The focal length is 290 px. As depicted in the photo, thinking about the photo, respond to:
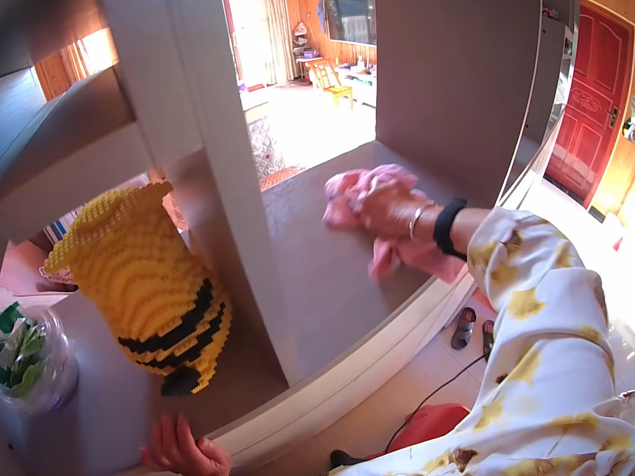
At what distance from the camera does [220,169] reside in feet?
0.316

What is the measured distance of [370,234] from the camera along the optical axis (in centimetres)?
47.2

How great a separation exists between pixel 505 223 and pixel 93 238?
0.402m

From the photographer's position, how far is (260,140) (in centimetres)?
206.6

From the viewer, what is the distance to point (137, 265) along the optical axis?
21.6cm

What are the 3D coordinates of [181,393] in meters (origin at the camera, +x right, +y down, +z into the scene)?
(-0.138, 0.169, 0.251)

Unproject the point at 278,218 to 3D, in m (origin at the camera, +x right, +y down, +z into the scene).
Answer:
(-0.070, -0.034, 0.517)

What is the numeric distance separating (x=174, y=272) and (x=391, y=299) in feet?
0.926

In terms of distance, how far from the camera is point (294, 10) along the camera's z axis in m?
3.787

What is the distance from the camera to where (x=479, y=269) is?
299 millimetres

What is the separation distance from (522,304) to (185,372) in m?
0.327

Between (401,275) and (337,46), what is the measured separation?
4.474 metres

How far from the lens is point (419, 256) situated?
424mm

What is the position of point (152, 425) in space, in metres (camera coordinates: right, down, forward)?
(-0.192, 0.236, 0.257)

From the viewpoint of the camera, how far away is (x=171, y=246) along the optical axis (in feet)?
0.819

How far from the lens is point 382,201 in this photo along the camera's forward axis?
42.9cm
